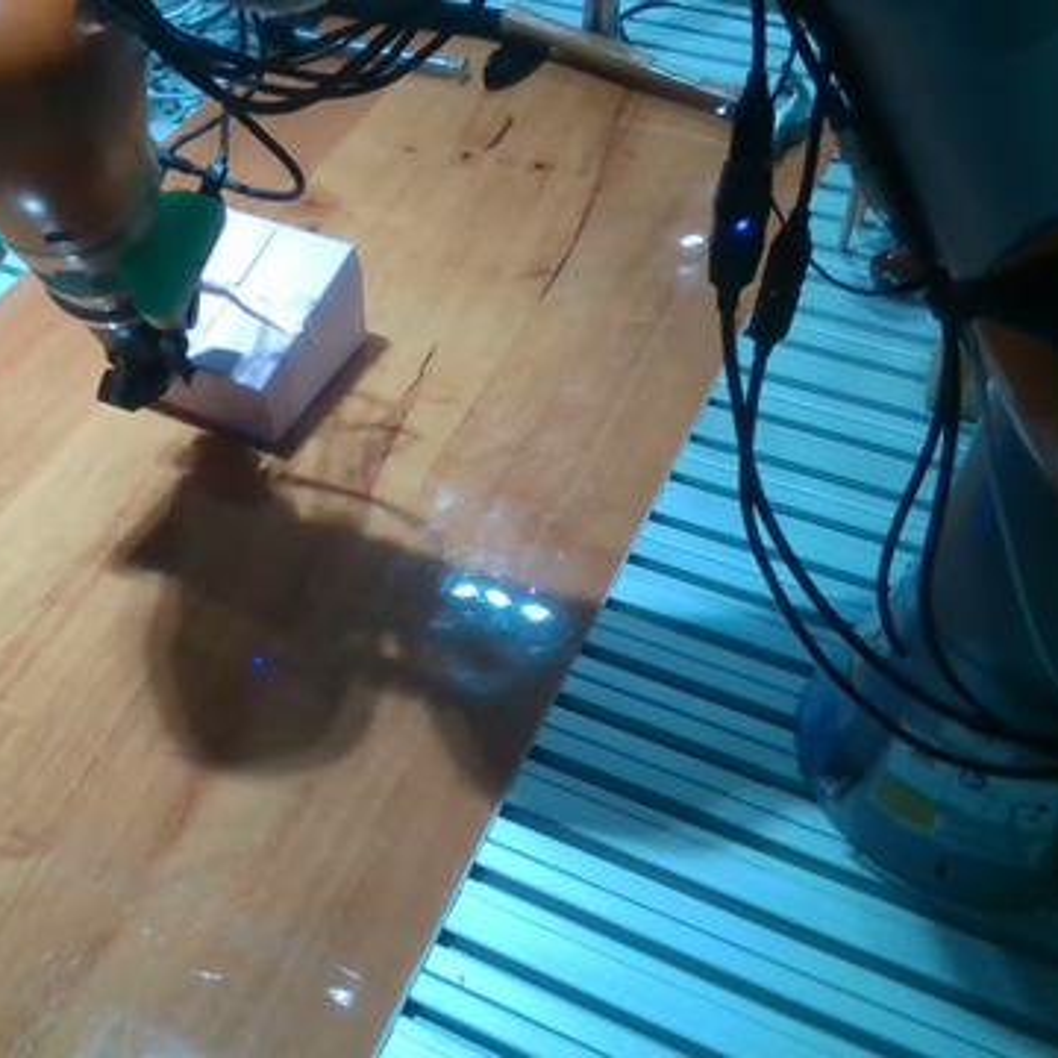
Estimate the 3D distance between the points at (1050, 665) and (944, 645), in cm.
5.0
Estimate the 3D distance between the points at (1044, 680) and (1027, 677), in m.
0.008
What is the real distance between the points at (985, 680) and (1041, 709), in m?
0.029
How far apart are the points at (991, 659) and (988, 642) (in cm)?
0.9
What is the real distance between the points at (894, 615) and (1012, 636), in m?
0.068
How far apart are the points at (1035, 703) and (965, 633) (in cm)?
4.6
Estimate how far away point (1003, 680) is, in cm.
66.7
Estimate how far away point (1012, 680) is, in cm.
66.4
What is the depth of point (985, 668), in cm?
67.1
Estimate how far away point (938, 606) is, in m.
0.687
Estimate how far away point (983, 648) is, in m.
0.670
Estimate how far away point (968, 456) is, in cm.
68.9
